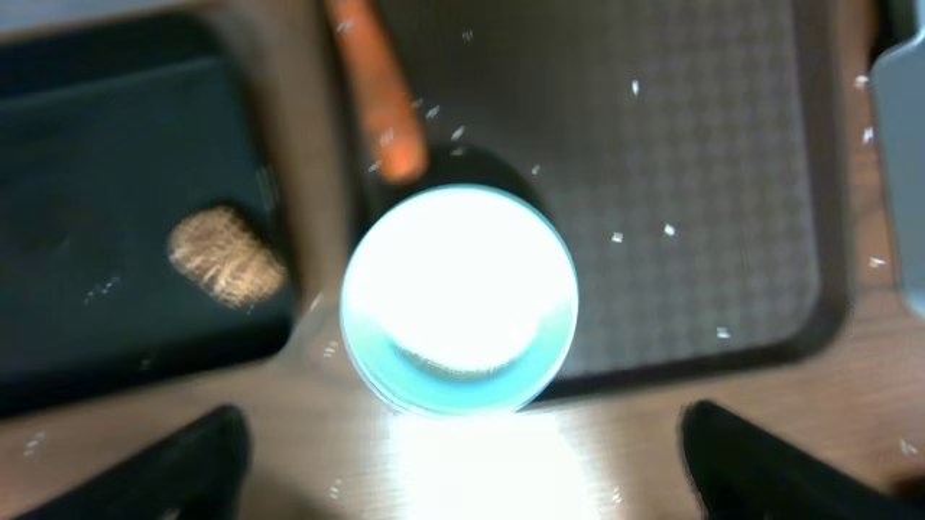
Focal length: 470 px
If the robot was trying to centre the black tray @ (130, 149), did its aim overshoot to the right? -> yes
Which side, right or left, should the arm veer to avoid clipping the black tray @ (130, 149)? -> right
